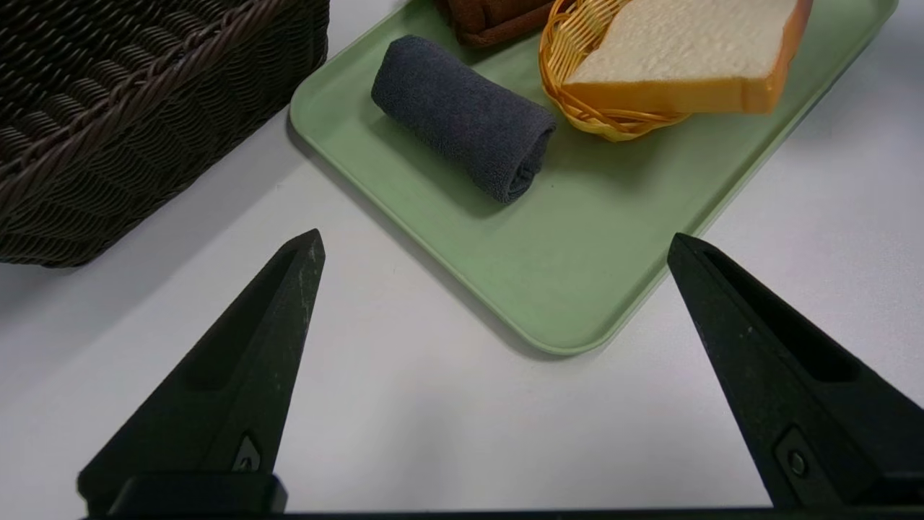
The real-world width of the rolled dark grey towel located at <463, 115> is close to 0.051 m.
Physically, the rolled dark grey towel located at <463, 115> is about 0.117 m in length.
Seen from the camera, the rolled dark grey towel located at <463, 115> lies at a depth of 0.266 m.
